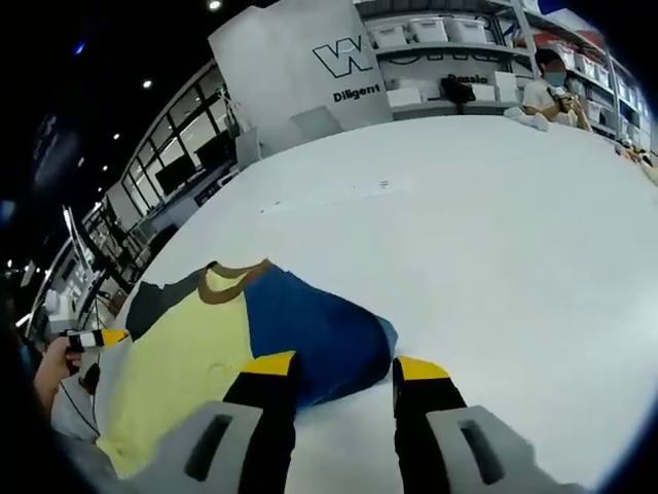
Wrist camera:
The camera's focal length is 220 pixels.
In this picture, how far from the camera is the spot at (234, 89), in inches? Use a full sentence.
The distance between the lens and the spot at (234, 89) is 65.5in.
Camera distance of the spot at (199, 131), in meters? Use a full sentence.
From the viewpoint of this photo, the spot at (199, 131) is 2.708m away.
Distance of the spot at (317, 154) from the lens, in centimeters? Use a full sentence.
The depth of the spot at (317, 154) is 60.3cm.
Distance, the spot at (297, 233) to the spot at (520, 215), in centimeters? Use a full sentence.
A string stretched from the spot at (297, 233) to the spot at (520, 215) would measure 28.1cm.
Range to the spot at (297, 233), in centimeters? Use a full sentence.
The distance between the lens and the spot at (297, 233) is 28.6cm.
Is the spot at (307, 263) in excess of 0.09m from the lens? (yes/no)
yes
